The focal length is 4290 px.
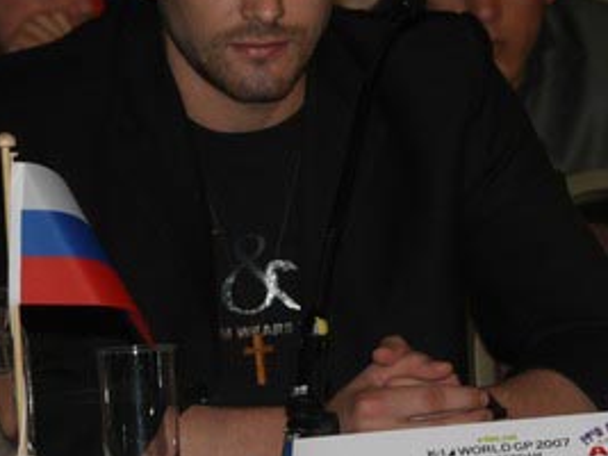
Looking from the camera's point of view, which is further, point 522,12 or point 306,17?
point 522,12

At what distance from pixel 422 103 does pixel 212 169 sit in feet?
1.03

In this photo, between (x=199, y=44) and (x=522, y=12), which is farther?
(x=522, y=12)

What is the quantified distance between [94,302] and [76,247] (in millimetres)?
55

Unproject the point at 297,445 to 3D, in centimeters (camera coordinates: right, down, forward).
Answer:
(-1, 18, 354)

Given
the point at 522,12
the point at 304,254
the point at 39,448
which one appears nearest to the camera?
the point at 39,448

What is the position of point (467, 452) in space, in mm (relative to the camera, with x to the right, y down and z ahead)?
(136, 186, 3570)

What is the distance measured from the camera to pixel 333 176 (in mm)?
5412

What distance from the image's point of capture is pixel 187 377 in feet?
16.8

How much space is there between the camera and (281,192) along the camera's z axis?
548 centimetres

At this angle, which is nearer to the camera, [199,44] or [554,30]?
[199,44]

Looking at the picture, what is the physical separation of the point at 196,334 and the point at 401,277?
35 cm

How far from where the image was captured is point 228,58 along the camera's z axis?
5209mm

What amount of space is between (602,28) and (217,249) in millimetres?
5522

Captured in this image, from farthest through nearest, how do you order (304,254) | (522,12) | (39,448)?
(522,12) → (304,254) → (39,448)

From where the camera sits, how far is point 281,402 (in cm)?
518

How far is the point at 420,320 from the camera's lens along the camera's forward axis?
5.44 metres

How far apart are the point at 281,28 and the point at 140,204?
11.6 inches

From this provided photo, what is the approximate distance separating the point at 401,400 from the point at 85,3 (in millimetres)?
5420

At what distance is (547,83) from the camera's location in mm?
10427

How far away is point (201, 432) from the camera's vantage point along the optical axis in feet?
14.6

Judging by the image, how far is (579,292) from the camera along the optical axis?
5.37 meters

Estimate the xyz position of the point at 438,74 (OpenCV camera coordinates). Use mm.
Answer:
(178, -203, 5681)
